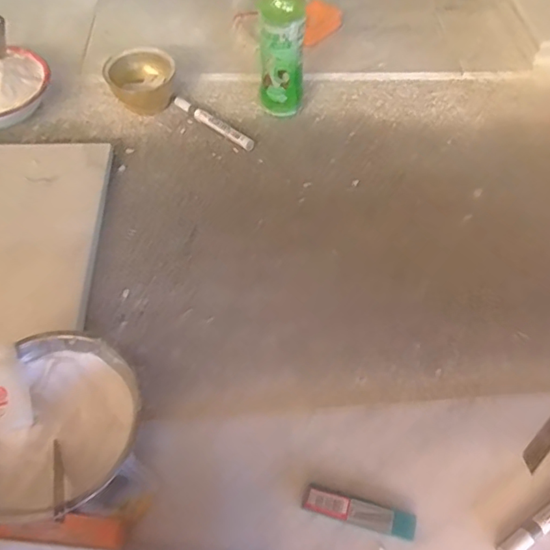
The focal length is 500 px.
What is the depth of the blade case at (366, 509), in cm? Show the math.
Endpoints: (302, 496), (415, 529)
True span: about 10.4 cm
Apparent span = sqrt((415 - 302)^2 + (529 - 496)^2) = 118 px
Depth = focal length * true span / apparent span = 500 * 10.4 / 118 = 44.1 cm
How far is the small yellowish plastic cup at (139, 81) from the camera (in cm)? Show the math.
Endpoints: (102, 74), (175, 74)
True span: about 10.6 cm
Apparent span = 175 - 102 = 73 px
Depth = focal length * true span / apparent span = 500 * 10.6 / 73 = 72.6 cm
